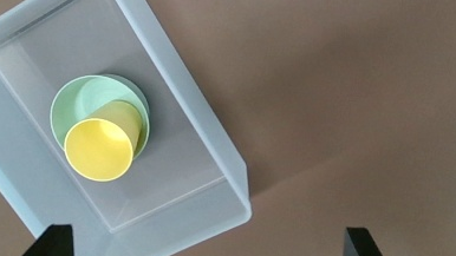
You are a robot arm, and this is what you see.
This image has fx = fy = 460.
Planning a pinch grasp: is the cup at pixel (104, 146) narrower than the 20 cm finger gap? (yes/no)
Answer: yes
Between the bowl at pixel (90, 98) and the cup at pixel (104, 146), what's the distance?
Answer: About 9.2 cm, straight-line.
